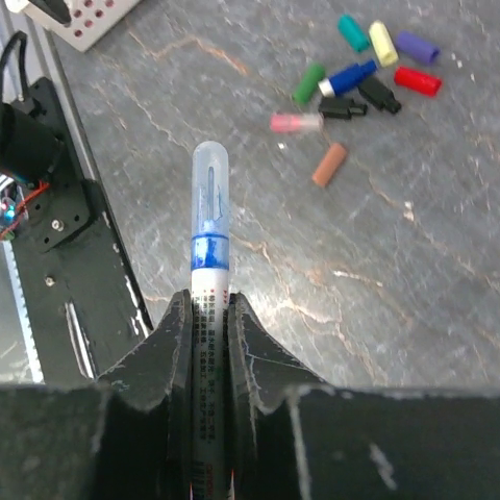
Robot, is the white pen at (209,242) under 1.2cm from your finger tips? Yes or no?
no
From the tips of the fingers, how far forward along the approach axis is the purple cap at (413,46)?
22.7cm
With 10cm more along my pointing direction, would I still be short of the pink cap at (286,124)? Yes or no?
yes
Left of the end effector or right of it, where's the pink cap at (286,124)?
right
Is the gripper to the left of the purple cap at (413,46) in the image? Yes or no?
yes
